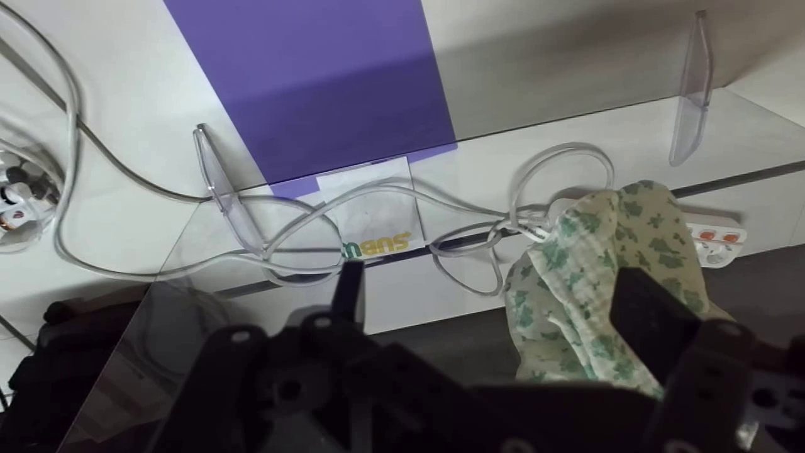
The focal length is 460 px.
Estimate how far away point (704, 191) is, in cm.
69.3
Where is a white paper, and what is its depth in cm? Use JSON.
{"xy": [375, 219], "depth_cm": 66.8}
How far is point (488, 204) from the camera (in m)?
0.68
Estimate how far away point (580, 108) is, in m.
0.60
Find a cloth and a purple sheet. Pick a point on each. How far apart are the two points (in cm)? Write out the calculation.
Cloth: at (621, 228), depth: about 32.1 cm
Purple sheet: at (319, 67), depth: about 54.3 cm
Gap across the image: about 31.5 cm
Depth gap = 54.3 - 32.1 = 22.2 cm
Distance = sqrt(gap across the image^2 + depth gap^2) = sqrt(31.5^2 + 22.2^2) = 38.5 cm
